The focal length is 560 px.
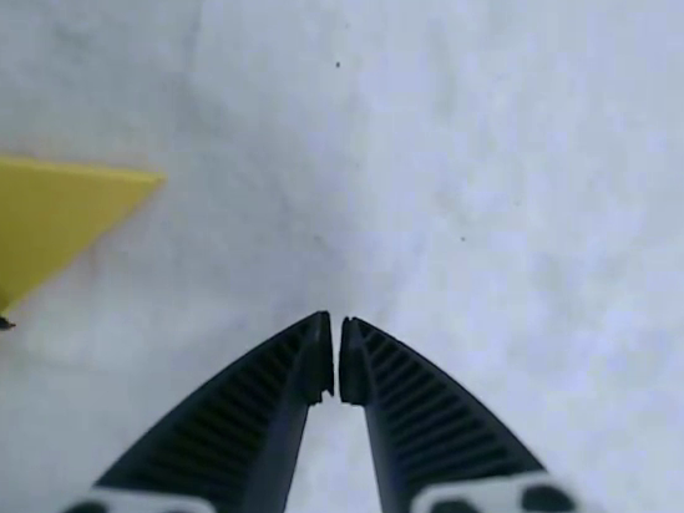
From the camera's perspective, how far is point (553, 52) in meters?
0.116

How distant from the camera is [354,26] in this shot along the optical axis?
4.51 inches

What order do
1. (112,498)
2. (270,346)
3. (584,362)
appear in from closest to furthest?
1. (112,498)
2. (270,346)
3. (584,362)

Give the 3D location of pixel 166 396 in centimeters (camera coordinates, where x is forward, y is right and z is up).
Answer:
(13.7, -4.2, -3.4)

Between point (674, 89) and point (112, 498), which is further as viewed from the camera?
point (674, 89)

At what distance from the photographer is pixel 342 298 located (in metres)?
0.130

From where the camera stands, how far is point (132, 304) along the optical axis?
130 mm

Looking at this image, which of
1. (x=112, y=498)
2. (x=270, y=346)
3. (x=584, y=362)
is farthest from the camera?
(x=584, y=362)

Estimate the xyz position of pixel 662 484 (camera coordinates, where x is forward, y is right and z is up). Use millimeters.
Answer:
(145, 84, -60)

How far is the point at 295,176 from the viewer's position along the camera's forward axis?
0.402ft

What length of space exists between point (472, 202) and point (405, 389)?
47 millimetres

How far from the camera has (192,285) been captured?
0.424 ft

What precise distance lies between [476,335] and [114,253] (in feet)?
0.280

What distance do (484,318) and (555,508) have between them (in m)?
0.062

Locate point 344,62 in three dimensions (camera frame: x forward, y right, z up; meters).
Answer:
(0.116, 0.001, 0.040)

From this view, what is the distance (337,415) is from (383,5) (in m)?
0.094

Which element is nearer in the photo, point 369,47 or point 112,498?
point 112,498

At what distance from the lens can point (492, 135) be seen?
12.0 centimetres

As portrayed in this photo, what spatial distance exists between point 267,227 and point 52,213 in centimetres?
4.4

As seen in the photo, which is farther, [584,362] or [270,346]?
[584,362]

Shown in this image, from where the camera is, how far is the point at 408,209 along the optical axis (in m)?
0.125

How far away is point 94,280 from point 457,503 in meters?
0.094

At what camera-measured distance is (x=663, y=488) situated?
146mm
